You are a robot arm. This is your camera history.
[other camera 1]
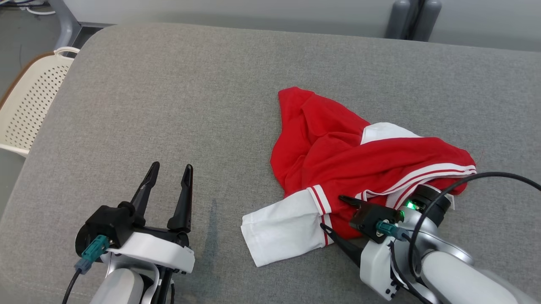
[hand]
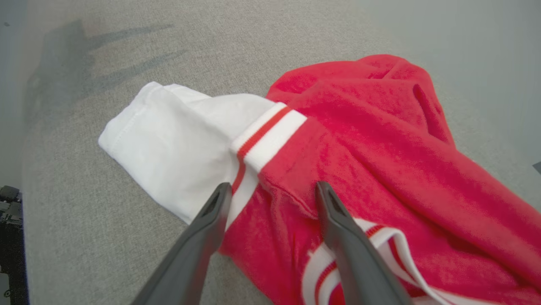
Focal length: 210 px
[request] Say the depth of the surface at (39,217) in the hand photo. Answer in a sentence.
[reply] In camera coordinates, the surface at (39,217) in the hand photo has a depth of 14 cm.
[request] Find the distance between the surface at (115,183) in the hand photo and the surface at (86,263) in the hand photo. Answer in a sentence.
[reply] A straight line from the surface at (115,183) in the hand photo to the surface at (86,263) in the hand photo would be 6 cm long.
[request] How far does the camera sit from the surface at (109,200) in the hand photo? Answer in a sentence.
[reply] The surface at (109,200) in the hand photo appears at a camera distance of 15 cm.
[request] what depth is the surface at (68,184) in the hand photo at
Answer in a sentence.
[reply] The depth at the surface at (68,184) in the hand photo is 15 cm.
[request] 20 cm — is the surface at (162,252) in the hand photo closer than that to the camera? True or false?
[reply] true
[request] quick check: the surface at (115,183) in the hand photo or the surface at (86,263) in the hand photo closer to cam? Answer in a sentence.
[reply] Comparing the surface at (115,183) in the hand photo with the surface at (86,263) in the hand photo, the nearer to the camera is the surface at (86,263) in the hand photo.
